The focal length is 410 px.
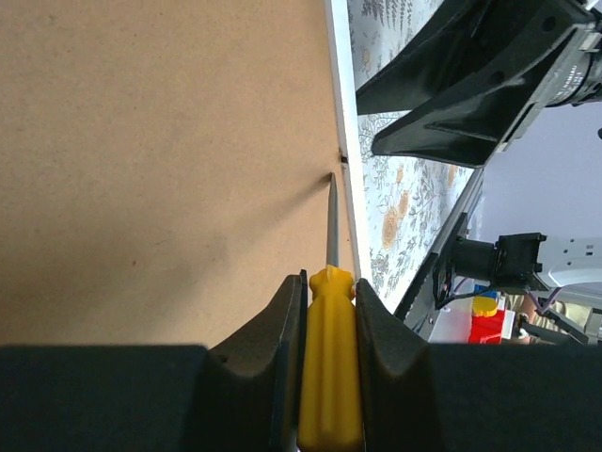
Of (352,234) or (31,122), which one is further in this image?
(352,234)

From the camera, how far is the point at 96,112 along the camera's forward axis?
0.367ft

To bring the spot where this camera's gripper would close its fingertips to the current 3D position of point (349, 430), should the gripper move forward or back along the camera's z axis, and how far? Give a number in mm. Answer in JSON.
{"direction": "back", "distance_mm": 70}

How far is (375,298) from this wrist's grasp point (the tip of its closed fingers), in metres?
0.035

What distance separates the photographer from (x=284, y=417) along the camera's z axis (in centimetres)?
6.5

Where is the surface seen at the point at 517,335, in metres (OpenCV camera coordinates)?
(0.840, 0.425, 1.483)

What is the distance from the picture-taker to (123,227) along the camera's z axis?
0.124 meters

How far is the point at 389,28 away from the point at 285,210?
21.5 cm

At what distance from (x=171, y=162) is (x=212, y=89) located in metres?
0.031

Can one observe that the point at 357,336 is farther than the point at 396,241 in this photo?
No

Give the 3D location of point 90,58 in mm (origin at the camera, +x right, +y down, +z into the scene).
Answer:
(-54, -43, 109)

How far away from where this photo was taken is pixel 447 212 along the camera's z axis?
60.6 centimetres

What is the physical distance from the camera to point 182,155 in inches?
5.41

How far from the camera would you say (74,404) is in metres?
0.033

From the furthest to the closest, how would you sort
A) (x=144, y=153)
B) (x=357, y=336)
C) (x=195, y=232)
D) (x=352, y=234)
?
(x=352, y=234)
(x=195, y=232)
(x=144, y=153)
(x=357, y=336)

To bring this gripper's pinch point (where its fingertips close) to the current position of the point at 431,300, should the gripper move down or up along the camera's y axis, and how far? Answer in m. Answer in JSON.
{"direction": "down", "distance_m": 0.090}

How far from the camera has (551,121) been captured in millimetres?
746

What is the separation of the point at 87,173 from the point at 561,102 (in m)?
0.274

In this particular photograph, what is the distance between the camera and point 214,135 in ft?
0.487

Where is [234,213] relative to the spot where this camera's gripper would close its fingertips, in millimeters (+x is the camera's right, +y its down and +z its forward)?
(-38, -25, 15)

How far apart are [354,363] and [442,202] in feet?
1.704

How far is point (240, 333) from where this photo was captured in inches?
3.60

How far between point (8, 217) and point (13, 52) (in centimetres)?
3.7

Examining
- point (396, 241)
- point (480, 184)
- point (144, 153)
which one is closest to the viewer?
point (144, 153)

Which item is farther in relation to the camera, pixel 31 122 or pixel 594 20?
pixel 594 20

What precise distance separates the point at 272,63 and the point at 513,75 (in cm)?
12.7

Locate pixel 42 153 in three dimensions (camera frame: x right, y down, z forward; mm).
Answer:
(-62, -18, 103)
